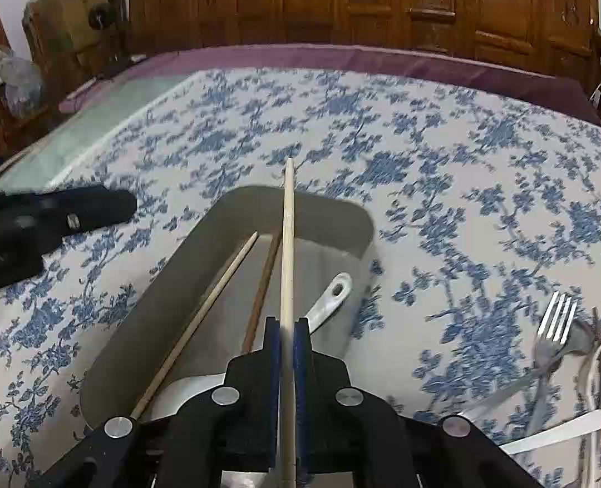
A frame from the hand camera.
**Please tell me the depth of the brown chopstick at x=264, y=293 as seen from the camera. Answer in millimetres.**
258

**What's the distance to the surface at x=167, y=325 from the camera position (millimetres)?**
228

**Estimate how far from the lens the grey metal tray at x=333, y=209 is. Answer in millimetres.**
248

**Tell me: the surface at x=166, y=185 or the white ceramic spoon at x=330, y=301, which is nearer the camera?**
white ceramic spoon at x=330, y=301

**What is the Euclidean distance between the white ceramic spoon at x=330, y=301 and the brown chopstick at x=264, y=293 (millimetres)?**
54

